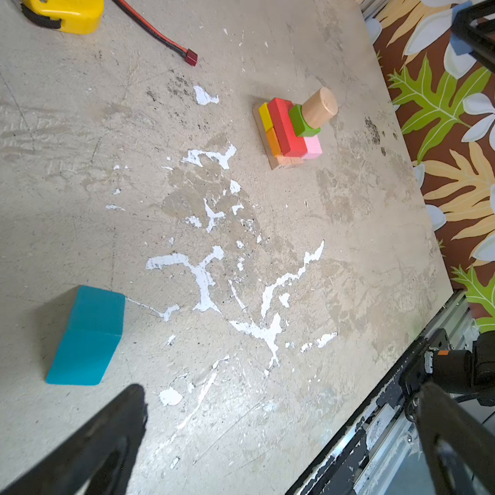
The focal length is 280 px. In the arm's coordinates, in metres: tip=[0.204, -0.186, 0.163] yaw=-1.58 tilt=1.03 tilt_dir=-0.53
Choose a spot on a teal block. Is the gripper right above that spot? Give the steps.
Teal block: pixel (89, 342)
Going straight down, the gripper lands at: (143, 381)
Error right in the picture ≈ -0.041 m
Error up in the picture ≈ 0.024 m
Picture right, in the arm's axes = (cos(yaw), sin(yaw)) = (cos(-1.58), sin(-1.58)) = (-0.009, -1.000)
Picture up, in the arm's axes = (-sin(yaw), cos(yaw)) = (1.000, -0.009)
Move = error right · picture right + error up · picture up = -0.041 · (-0.009, -1.000) + 0.024 · (1.000, -0.009) = (0.024, 0.041) m
New position = tip + move = (0.204, -0.186) + (0.024, 0.041) = (0.228, -0.145) m
Length of the move = √(0.024² + 0.041²) = 0.048 m
Lined up (within 0.02 m)? 0.048 ≥ 0.02, so no
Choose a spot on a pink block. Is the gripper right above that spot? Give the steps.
Pink block: pixel (312, 141)
Going straight down, the gripper lands at: (143, 381)
Error right in the picture ≈ 0.140 m
Error up in the picture ≈ 0.246 m
Picture right, in the arm's axes = (cos(yaw), sin(yaw)) = (cos(-1.58), sin(-1.58)) = (-0.009, -1.000)
Picture up, in the arm's axes = (-sin(yaw), cos(yaw)) = (1.000, -0.009)
Move = error right · picture right + error up · picture up = 0.140 · (-0.009, -1.000) + 0.246 · (1.000, -0.009) = (0.245, -0.142) m
New position = tip + move = (0.204, -0.186) + (0.245, -0.142) = (0.449, -0.328) m
Length of the move = √(0.245² + (-0.142)²) = 0.283 m
Lined up (within 0.02 m)? 0.283 ≥ 0.02, so no
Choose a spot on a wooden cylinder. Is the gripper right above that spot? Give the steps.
Wooden cylinder: pixel (321, 107)
Going straight down, the gripper lands at: (143, 381)
Error right in the picture ≈ 0.109 m
Error up in the picture ≈ 0.244 m
Picture right, in the arm's axes = (cos(yaw), sin(yaw)) = (cos(-1.58), sin(-1.58)) = (-0.009, -1.000)
Picture up, in the arm's axes = (-sin(yaw), cos(yaw)) = (1.000, -0.009)
Move = error right · picture right + error up · picture up = 0.109 · (-0.009, -1.000) + 0.244 · (1.000, -0.009) = (0.243, -0.111) m
New position = tip + move = (0.204, -0.186) + (0.243, -0.111) = (0.447, -0.297) m
Length of the move = √(0.243² + (-0.111)²) = 0.267 m
Lined up (within 0.02 m)? 0.267 ≥ 0.02, so no
